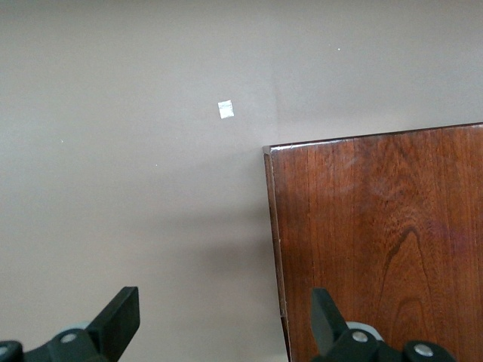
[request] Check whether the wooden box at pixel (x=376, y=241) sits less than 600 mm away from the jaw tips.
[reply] yes
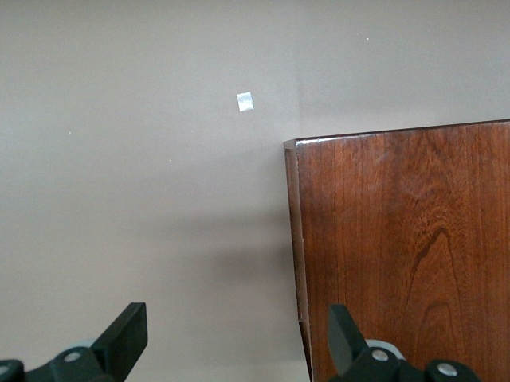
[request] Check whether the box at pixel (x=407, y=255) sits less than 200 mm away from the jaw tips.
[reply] no
